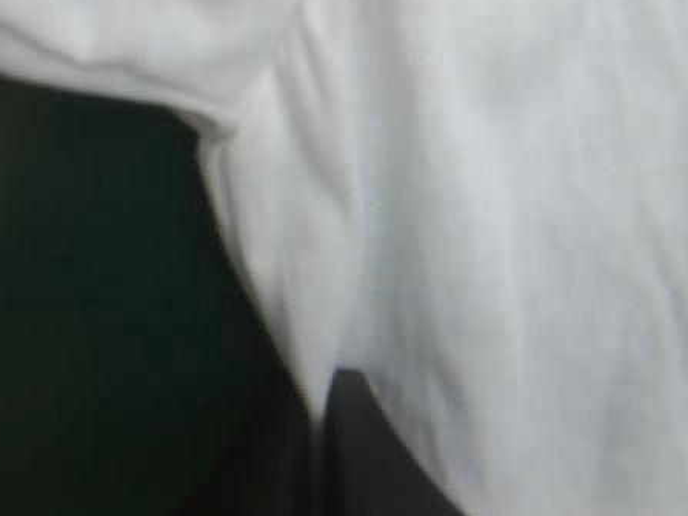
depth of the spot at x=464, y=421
11.9 cm
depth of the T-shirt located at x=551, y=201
10.9 cm
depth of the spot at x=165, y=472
11.9 cm
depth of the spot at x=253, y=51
9.7 cm
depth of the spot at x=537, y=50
10.1 cm
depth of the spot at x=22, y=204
9.9 cm
